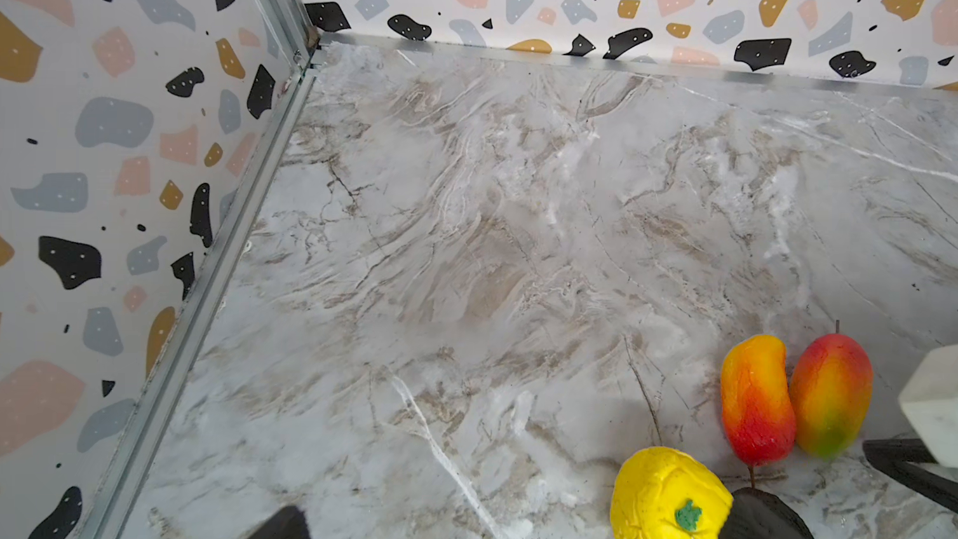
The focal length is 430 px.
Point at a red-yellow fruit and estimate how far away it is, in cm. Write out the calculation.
Position in the image: (830, 381)
Endpoints: (807, 451), (851, 338)
Span in the image = √((851 − 807)² + (451 − 338)²) = 121 px
Physical span ≈ 8.0 cm
Depth = focal length × physical span ÷ span in the image = 430 × 8.0 ÷ 121 = 28.4 cm
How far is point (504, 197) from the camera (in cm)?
39.3
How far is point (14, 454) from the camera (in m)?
0.28
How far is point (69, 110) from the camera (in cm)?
29.2
